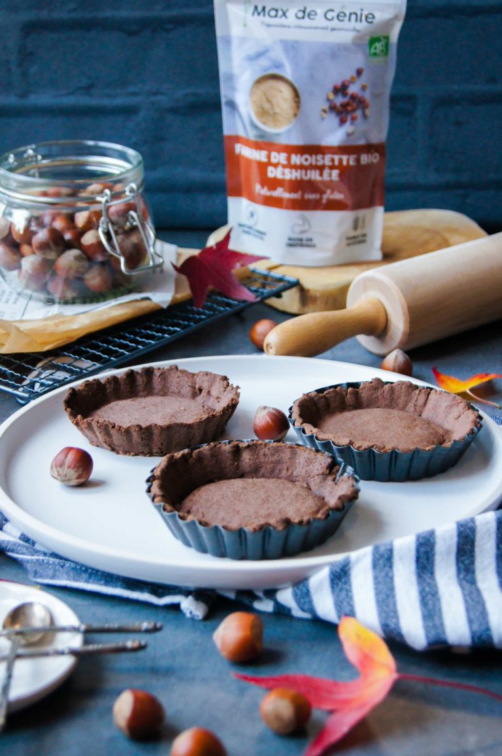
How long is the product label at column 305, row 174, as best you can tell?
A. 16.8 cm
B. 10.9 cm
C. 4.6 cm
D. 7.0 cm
B
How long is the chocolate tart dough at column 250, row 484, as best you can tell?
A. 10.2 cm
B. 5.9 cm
A
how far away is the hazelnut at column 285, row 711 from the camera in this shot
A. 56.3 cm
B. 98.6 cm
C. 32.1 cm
A
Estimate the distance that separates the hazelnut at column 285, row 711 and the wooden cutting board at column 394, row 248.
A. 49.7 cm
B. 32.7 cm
A
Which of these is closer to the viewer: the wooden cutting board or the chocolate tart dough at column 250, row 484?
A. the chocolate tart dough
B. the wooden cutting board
A
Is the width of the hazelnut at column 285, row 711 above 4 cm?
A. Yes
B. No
B
